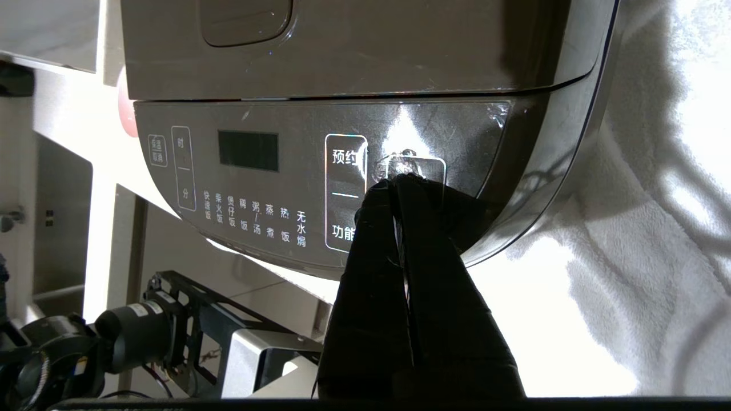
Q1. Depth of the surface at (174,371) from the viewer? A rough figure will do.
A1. 511 mm

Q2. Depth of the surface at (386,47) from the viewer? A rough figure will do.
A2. 123 mm

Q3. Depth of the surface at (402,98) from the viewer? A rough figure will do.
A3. 125 mm

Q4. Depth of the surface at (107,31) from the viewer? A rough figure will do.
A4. 605 mm

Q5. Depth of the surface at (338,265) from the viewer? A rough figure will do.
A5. 161 mm

